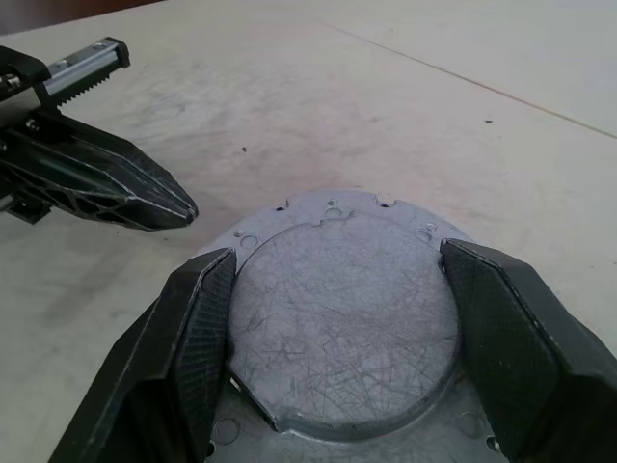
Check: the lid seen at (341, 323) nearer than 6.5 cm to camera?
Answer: No.
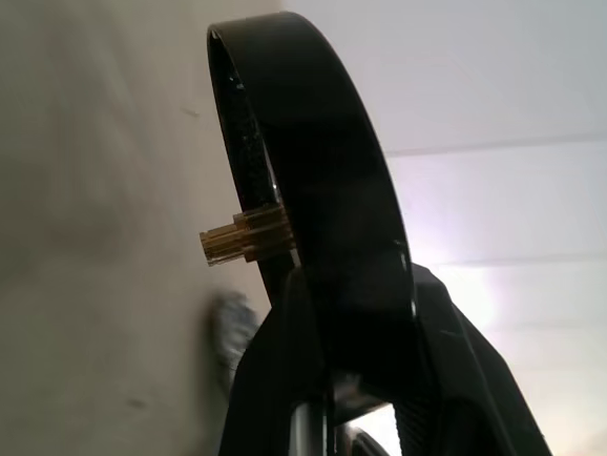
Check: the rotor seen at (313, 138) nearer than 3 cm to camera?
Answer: No.
